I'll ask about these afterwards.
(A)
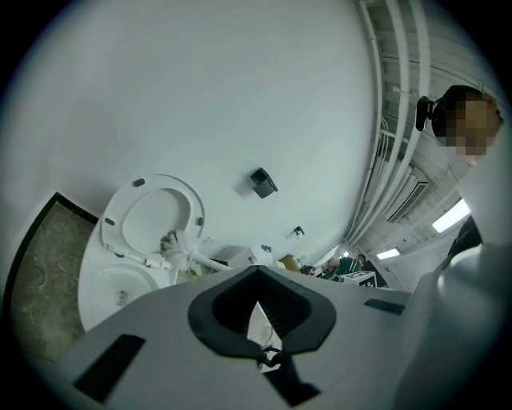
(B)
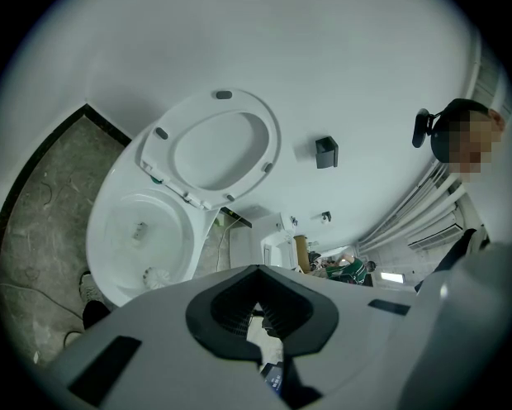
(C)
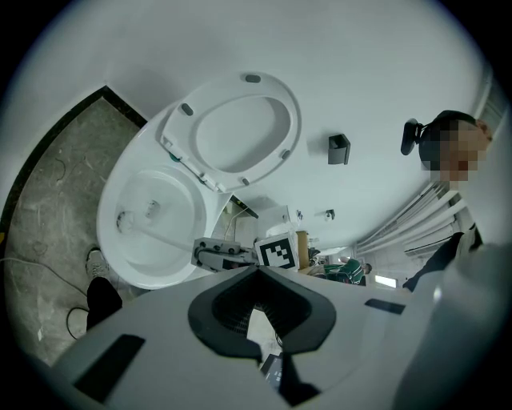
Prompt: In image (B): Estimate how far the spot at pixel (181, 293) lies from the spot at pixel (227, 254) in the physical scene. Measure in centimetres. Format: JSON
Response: {"answer_cm": 124.6}

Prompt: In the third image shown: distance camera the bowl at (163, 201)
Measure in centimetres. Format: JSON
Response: {"answer_cm": 47.8}

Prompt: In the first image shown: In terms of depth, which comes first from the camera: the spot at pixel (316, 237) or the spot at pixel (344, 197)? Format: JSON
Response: {"answer": "spot at pixel (344, 197)"}

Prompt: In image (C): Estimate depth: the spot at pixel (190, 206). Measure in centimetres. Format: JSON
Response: {"answer_cm": 48.9}

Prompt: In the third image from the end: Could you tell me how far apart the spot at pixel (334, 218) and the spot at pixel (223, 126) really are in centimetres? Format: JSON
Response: {"answer_cm": 229.4}

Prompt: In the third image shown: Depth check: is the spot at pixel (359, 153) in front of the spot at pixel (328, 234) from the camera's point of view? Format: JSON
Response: {"answer": true}

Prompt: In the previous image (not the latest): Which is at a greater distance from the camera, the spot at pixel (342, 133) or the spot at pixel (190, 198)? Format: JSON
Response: {"answer": "spot at pixel (342, 133)"}

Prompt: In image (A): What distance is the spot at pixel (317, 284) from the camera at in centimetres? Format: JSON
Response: {"answer_cm": 7.1}

